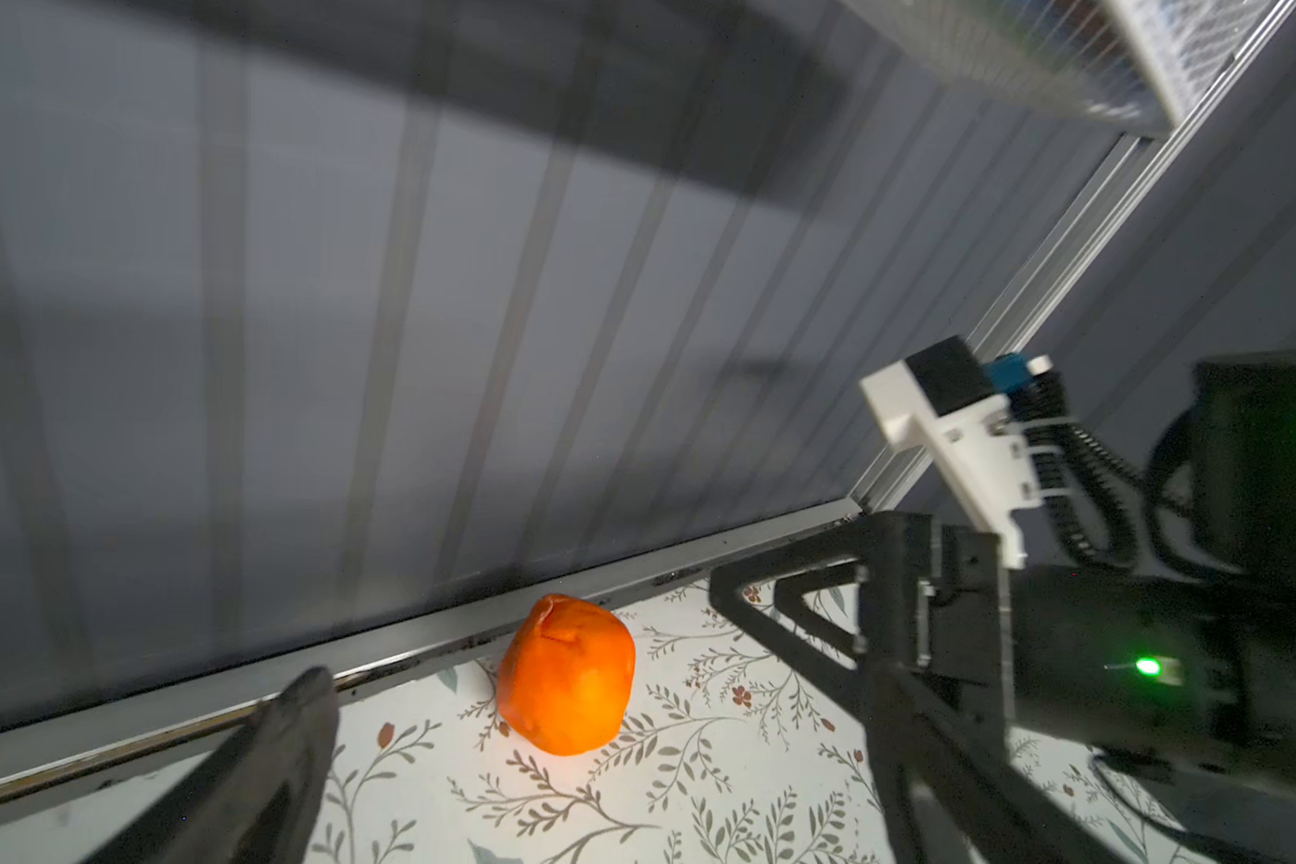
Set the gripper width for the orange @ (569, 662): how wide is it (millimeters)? 68 mm.
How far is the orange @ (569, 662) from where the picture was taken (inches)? 10.6 in.
